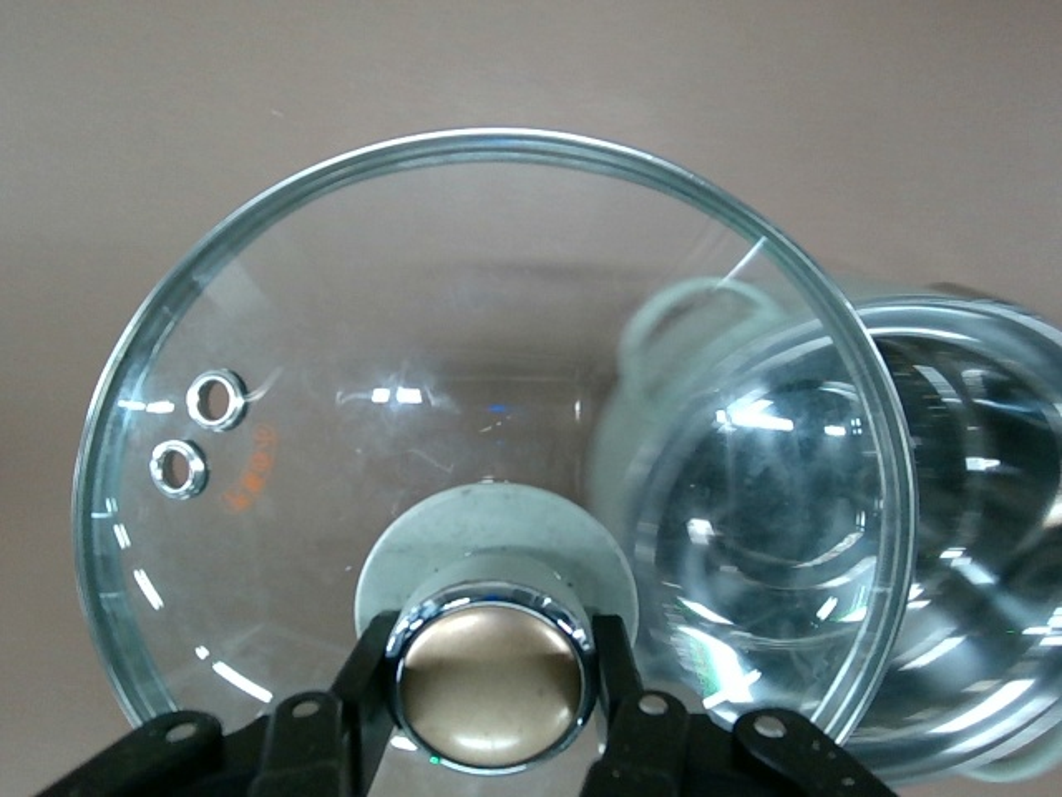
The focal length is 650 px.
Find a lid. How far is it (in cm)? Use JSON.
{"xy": [443, 311], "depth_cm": 36.7}
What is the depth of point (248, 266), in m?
0.19
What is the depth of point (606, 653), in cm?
13.8
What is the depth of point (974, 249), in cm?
38.0
